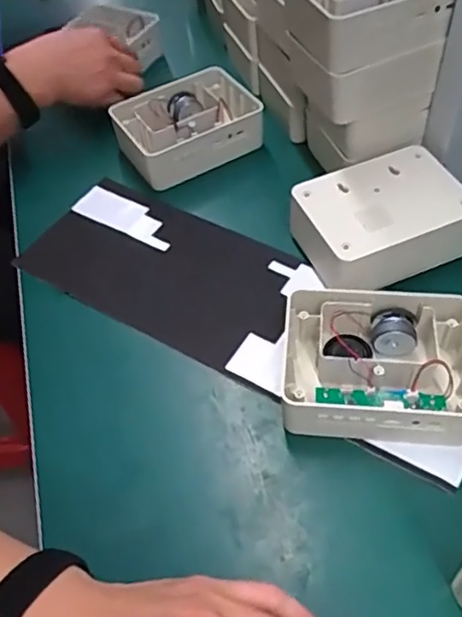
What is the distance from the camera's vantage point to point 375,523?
1.323 feet

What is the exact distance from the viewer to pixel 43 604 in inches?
11.91

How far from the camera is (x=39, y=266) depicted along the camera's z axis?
0.590 meters

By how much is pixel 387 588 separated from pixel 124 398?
0.237m

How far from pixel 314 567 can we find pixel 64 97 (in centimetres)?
56.5

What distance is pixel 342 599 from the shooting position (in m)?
0.383

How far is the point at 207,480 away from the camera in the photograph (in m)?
0.435

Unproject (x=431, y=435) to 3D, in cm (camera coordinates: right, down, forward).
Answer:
(14.9, 9.4, 44.1)

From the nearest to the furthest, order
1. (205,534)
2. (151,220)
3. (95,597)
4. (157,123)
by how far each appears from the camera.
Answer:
(95,597) → (205,534) → (151,220) → (157,123)

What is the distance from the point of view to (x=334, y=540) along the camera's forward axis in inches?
15.82

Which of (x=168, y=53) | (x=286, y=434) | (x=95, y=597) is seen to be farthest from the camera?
(x=168, y=53)

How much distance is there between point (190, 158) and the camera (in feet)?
2.012

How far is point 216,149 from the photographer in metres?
0.622

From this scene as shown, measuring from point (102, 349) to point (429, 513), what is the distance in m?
0.289

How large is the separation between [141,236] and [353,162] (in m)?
0.217

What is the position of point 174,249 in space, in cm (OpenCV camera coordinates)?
(-5.5, -5.7, 57.9)

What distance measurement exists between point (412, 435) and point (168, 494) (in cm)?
18.5

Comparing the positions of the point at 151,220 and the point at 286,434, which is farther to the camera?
the point at 151,220

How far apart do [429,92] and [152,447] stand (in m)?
0.385

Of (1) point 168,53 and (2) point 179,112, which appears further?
(1) point 168,53

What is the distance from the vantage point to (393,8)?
18.00 inches

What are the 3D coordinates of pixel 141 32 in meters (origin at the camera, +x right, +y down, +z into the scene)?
(-0.113, -0.347, 0.743)

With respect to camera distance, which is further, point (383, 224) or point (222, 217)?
point (222, 217)
